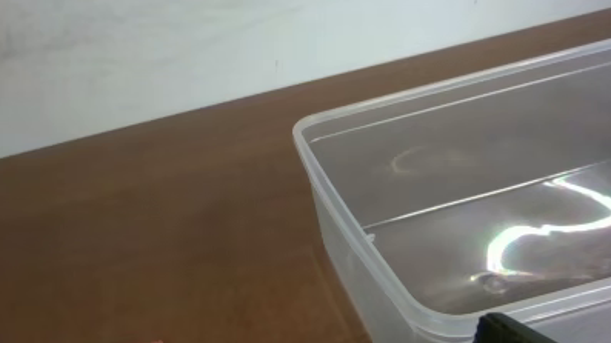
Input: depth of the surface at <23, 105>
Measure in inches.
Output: Its depth is about 21.5 inches.
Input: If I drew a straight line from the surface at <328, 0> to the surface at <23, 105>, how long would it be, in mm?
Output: Approximately 382 millimetres.
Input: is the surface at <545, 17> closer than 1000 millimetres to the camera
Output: Yes
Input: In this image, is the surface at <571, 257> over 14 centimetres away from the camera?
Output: Yes
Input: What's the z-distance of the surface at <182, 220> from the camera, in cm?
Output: The surface at <182, 220> sits about 41.9 centimetres away.
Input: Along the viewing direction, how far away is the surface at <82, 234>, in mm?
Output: It's about 418 millimetres away.
